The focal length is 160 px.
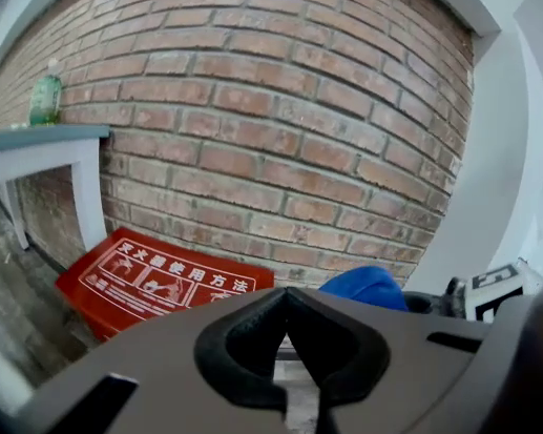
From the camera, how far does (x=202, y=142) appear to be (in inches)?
11.02

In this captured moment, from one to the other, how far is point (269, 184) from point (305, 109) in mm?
159

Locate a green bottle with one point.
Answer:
(45, 98)

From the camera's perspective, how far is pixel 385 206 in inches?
12.73

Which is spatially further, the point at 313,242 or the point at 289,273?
the point at 289,273

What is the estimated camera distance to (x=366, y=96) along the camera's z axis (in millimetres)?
237

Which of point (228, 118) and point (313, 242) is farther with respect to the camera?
point (313, 242)

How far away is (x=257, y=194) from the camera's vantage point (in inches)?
12.49

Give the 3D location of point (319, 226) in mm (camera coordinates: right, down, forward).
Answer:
(107, 22, 342)

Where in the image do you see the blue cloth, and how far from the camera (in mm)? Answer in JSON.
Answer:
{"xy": [366, 287], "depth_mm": 159}

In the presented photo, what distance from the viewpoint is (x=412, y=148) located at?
27.0 cm

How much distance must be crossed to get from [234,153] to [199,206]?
0.135 meters

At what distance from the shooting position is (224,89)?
24.4cm

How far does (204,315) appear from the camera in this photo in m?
0.070

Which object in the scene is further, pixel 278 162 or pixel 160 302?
pixel 278 162

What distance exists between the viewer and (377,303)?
151mm

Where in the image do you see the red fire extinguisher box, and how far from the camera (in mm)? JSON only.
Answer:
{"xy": [155, 279], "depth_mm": 223}

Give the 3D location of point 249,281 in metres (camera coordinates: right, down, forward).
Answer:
(-0.041, 0.116, 0.277)

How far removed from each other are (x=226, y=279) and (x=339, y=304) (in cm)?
23.4

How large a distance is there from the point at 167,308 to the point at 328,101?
43.6cm
